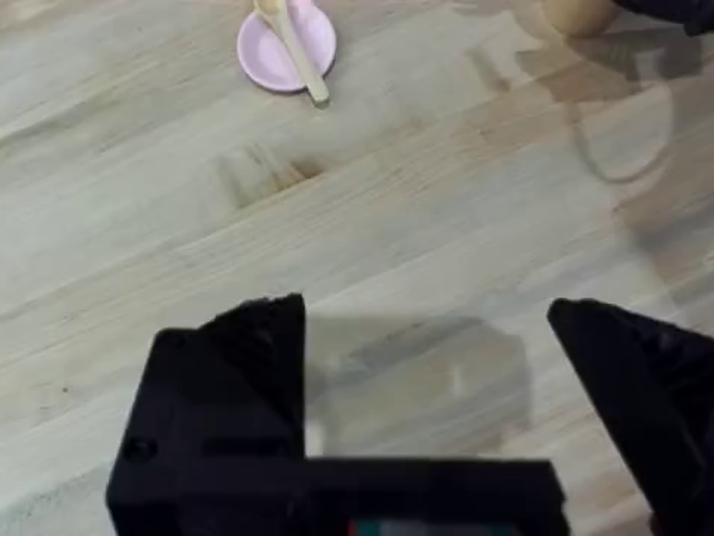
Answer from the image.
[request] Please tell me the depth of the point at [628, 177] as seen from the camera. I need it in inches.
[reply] 17.4
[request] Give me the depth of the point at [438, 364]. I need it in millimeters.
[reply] 414
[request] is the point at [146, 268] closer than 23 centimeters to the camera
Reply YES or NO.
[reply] NO
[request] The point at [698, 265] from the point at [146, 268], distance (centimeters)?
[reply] 42.2
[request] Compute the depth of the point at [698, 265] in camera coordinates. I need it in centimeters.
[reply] 43.4
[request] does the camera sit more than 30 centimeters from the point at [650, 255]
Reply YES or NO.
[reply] YES
